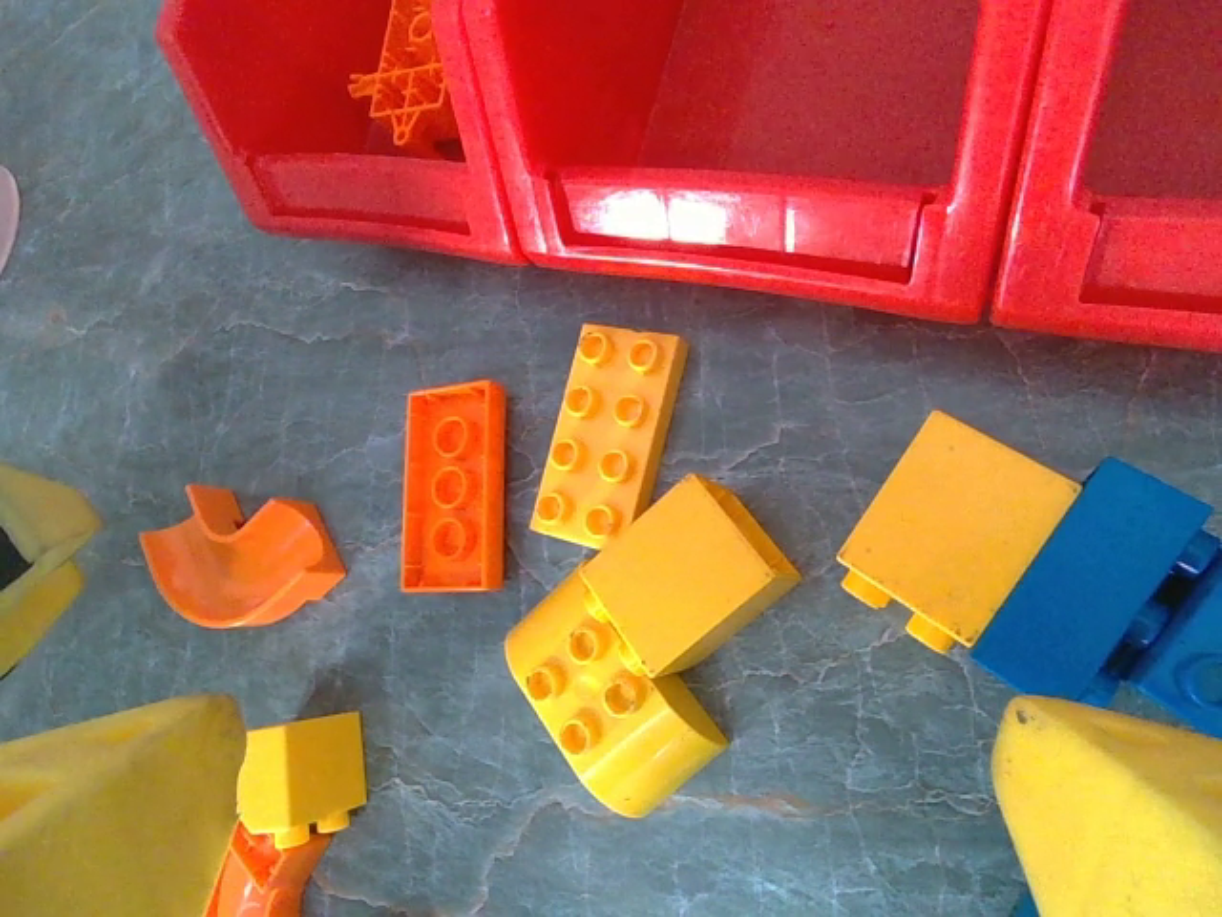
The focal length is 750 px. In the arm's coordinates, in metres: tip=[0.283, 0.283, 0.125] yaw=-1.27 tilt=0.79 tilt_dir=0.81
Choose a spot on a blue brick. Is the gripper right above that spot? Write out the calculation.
Blue brick: at (1098, 574)
Spot straight below the gripper: (811, 675)
Offset right in the image: about 0.061 m
Offset up in the image: about 0.022 m
Image right, in the arm's axes = (cos(yaw), sin(yaw)) = (cos(-1.27), sin(-1.27)) = (0.296, -0.955)
Image up, in the arm's axes = (-sin(yaw), cos(yaw)) = (0.955, 0.296)
Move = offset right * image right + offset up * image up = 0.061 * (0.296, -0.955) + 0.022 * (0.955, 0.296) = (0.039, -0.052) m
Target = tip + move = (0.283, 0.283) + (0.039, -0.052) = (0.322, 0.231) m
Length of the move = sqrt(0.039^2 + (-0.052)^2) = 0.065 m
Lined up (within 0.02 m)? 0.065 >= 0.02, so no
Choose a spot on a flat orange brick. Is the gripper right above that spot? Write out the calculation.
Flat orange brick: at (455, 484)
Spot straight below the gripper: (811, 675)
Offset right in the image: about -0.106 m
Offset up in the image: about 0.055 m
Image right, in the arm's axes = (cos(yaw), sin(yaw)) = (cos(-1.27), sin(-1.27)) = (0.296, -0.955)
Image up, in the arm's axes = (-sin(yaw), cos(yaw)) = (0.955, 0.296)
Move = offset right * image right + offset up * image up = -0.106 * (0.296, -0.955) + 0.055 * (0.955, 0.296) = (0.021, 0.118) m
Target = tip + move = (0.283, 0.283) + (0.021, 0.118) = (0.304, 0.401) m
Length of the move = sqrt(0.021^2 + 0.118^2) = 0.120 m
Lined up (within 0.02 m)? 0.120 >= 0.02, so no
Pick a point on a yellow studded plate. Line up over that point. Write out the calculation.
Yellow studded plate: at (611, 430)
Spot straight below the gripper: (811, 675)
Offset right in the image: about -0.051 m
Offset up in the image: about 0.066 m
Image right, in the arm's axes = (cos(yaw), sin(yaw)) = (cos(-1.27), sin(-1.27)) = (0.296, -0.955)
Image up, in the arm's axes = (-sin(yaw), cos(yaw)) = (0.955, 0.296)
Move = offset right * image right + offset up * image up = -0.051 * (0.296, -0.955) + 0.066 * (0.955, 0.296) = (0.048, 0.068) m
Target = tip + move = (0.283, 0.283) + (0.048, 0.068) = (0.331, 0.351) m
Length of the move = sqrt(0.048^2 + 0.068^2) = 0.083 m
Lined up already (within 0.02 m)? 0.083 >= 0.02, so no
